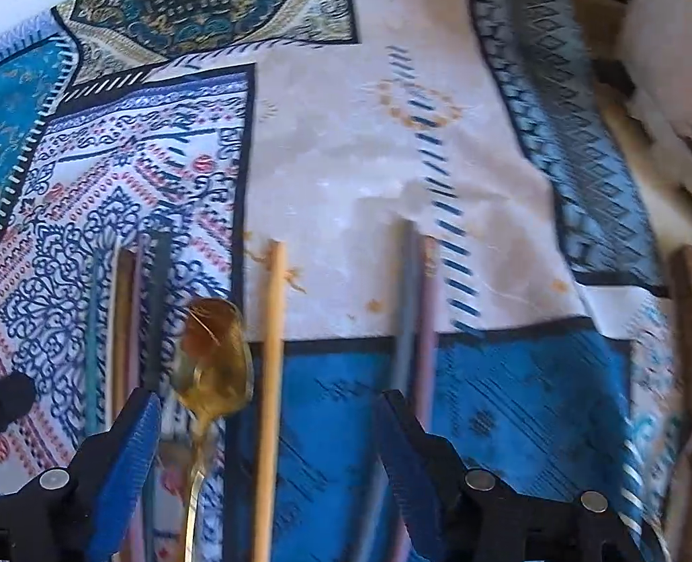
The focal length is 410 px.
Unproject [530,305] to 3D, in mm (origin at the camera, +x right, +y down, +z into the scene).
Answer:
(86, 10, 178)

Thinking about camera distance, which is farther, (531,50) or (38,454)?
(531,50)

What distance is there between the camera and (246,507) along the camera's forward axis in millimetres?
145

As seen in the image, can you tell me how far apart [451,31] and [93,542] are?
33.7cm

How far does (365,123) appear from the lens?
22.3 centimetres

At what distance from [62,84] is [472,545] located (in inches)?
15.58

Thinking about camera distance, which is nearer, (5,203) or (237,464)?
(237,464)

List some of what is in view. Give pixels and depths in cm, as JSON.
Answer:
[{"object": "wooden chopstick", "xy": [269, 423], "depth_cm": 15.7}, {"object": "spoon", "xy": [215, 362], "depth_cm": 14.4}]

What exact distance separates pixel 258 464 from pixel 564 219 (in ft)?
0.614

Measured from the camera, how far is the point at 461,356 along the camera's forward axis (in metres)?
0.173

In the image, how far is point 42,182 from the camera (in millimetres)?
217

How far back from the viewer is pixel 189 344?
14.4cm

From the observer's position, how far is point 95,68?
0.269 m

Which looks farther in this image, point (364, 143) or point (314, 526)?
point (364, 143)

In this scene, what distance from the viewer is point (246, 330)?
177mm

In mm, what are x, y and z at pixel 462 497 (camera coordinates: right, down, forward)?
(26, 43, 74)

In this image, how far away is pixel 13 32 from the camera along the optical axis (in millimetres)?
228

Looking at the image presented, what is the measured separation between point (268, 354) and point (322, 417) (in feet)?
0.114
